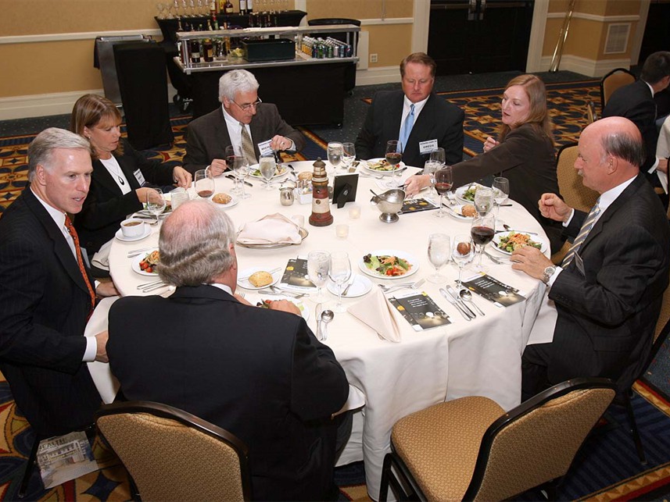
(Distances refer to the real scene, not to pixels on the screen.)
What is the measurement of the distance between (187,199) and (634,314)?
6.90ft

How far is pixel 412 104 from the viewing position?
13.2 feet

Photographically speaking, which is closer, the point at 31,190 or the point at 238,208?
the point at 31,190

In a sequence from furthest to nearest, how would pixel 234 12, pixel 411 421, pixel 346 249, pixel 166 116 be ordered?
1. pixel 234 12
2. pixel 166 116
3. pixel 346 249
4. pixel 411 421

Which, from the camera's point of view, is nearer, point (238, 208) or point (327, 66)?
point (238, 208)

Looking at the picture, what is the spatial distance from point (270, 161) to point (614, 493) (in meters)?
2.30

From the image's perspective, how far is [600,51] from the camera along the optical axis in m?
9.96

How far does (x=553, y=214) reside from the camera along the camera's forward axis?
9.32ft

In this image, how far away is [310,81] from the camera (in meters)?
6.90

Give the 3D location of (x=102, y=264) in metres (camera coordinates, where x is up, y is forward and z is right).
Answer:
(-0.07, 2.82, -1.18)

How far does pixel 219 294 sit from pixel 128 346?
290mm

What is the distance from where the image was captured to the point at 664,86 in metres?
4.91

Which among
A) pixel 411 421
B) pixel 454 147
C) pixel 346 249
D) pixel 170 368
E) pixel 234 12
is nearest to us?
pixel 170 368

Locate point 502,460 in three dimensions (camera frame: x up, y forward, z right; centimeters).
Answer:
(-58, 154, 46)

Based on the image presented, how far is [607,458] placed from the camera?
8.43 feet

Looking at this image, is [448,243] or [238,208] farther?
[238,208]

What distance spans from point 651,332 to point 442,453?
43.4 inches

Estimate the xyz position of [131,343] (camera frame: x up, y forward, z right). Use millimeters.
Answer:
(-257, 1541, -567)

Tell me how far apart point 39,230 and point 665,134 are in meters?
4.71

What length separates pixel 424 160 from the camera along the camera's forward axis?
160 inches

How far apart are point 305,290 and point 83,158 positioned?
1047 millimetres

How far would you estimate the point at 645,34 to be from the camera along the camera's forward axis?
10848 mm

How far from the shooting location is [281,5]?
8.35 metres
